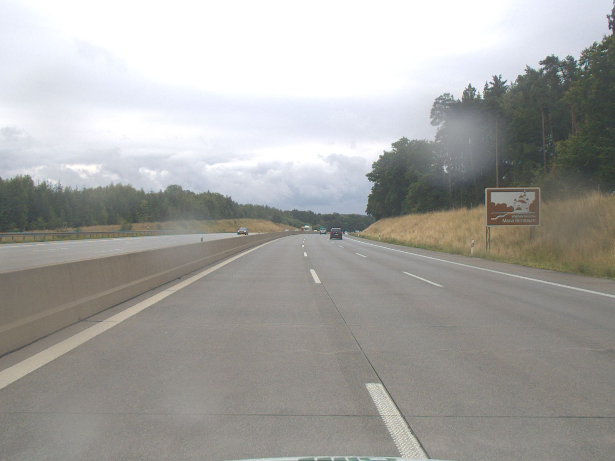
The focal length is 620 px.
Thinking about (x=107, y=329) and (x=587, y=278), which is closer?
(x=107, y=329)

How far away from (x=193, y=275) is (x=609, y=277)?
14.4 m

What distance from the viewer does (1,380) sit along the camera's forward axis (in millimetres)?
6100

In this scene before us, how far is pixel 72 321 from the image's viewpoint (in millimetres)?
9513

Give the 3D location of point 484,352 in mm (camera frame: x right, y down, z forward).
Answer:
(2250, 1486, 7895)

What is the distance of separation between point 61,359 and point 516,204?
3733 centimetres

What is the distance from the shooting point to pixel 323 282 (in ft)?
59.3

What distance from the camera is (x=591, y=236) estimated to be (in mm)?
34388

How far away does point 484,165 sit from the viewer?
4056cm

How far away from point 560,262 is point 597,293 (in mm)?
13141

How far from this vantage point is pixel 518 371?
22.6 feet

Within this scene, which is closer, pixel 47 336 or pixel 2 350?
pixel 2 350

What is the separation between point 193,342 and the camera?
27.1 ft

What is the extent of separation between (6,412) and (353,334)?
5.14 meters

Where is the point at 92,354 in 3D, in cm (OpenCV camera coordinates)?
(-253, 140, 735)

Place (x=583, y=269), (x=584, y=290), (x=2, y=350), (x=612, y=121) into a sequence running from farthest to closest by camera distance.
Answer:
(x=612, y=121)
(x=583, y=269)
(x=584, y=290)
(x=2, y=350)

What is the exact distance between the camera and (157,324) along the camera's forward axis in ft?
32.1

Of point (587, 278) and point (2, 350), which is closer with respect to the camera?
point (2, 350)

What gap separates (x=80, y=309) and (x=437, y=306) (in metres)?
6.78

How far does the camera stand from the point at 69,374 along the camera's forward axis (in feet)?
20.7

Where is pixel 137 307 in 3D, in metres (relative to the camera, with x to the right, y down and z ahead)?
(-3.18, 1.38, 11.67)

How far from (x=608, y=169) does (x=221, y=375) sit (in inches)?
2263

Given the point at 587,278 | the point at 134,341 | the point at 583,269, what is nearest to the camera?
the point at 134,341
